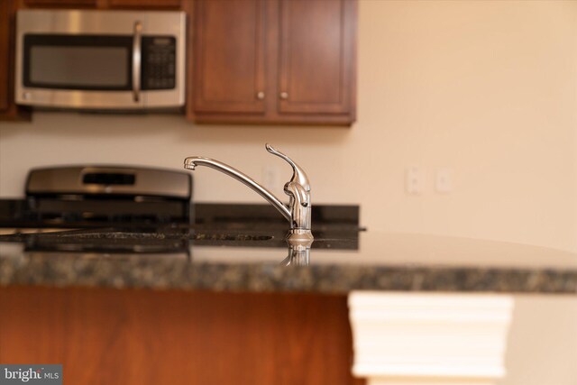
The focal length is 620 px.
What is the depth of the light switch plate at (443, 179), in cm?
294.5
